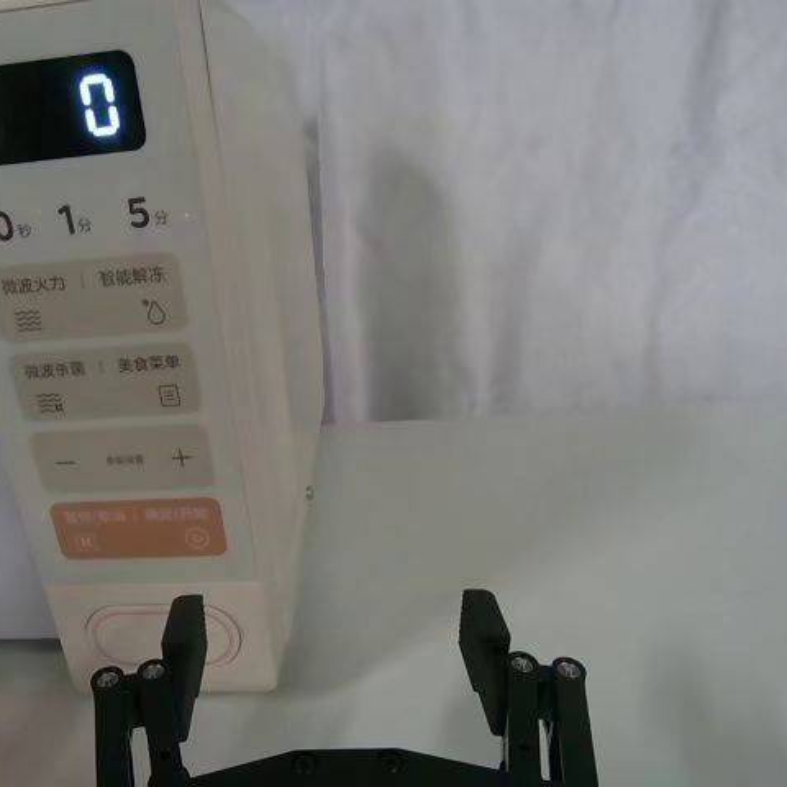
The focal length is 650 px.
Prompt: Find the depth of the digital display seen at (61, 107). I need it in m.
Response: Depth: 0.167 m.

Prompt: How long does the button seen at (148, 458) measure from end to end? I need it in m.
Response: Best guess, 0.057 m.

